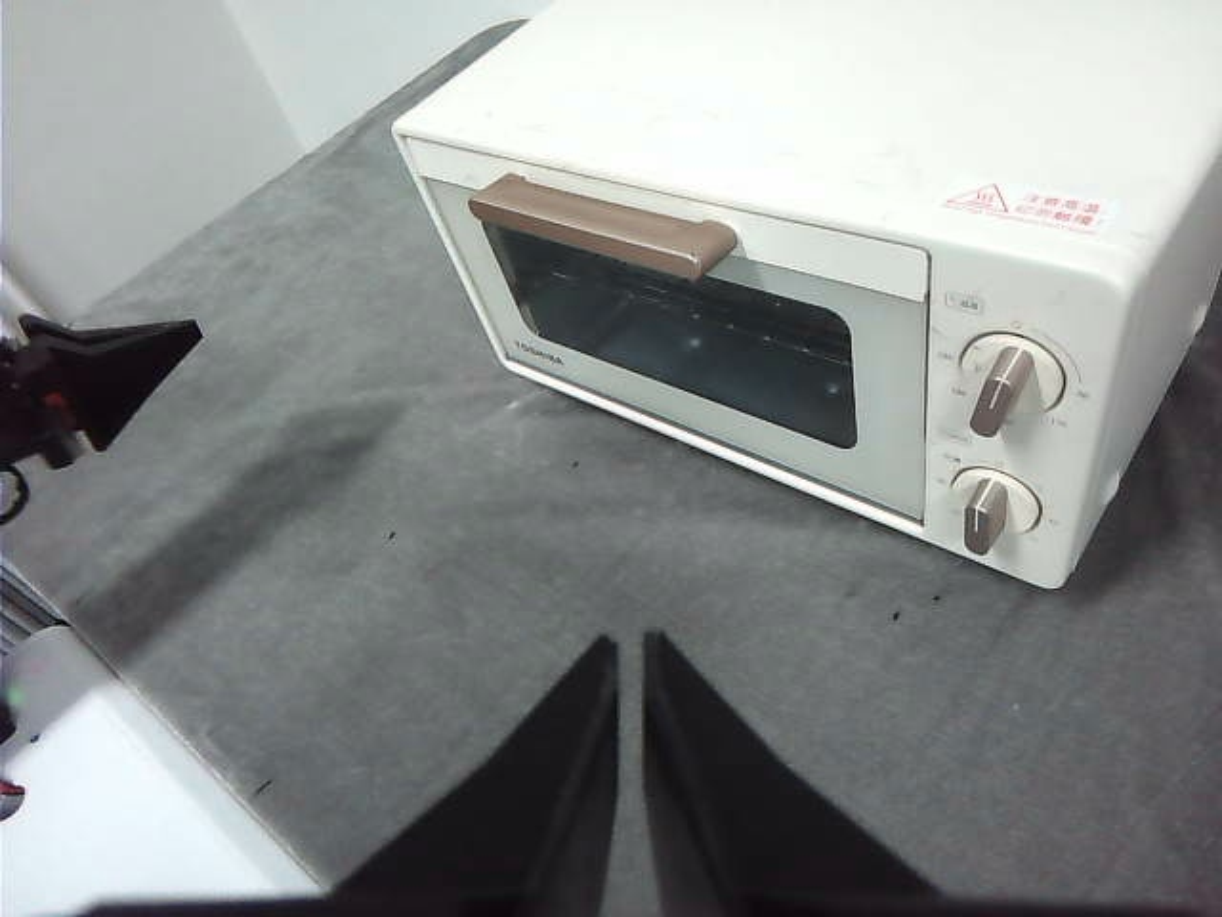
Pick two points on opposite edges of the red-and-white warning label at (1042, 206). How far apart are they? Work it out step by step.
Real span ≈ 4.9 cm
Edge pixels: (959, 191), (1109, 219)
Apparent span = √((1109 - 959)² + (219 - 191)²) = 153 px
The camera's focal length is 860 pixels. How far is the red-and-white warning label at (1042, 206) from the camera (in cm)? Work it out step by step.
Depth = focal length × real span / apparent span = 860 × 4.9 / 153 = 27.5 cm
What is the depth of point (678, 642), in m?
0.44
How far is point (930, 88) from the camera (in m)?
0.35
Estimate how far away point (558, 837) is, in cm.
7.5
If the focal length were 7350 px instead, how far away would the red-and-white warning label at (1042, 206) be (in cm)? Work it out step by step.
Depth = focal length × real span / apparent span = 7350 × 4.9 / 153 = 235.4 cm
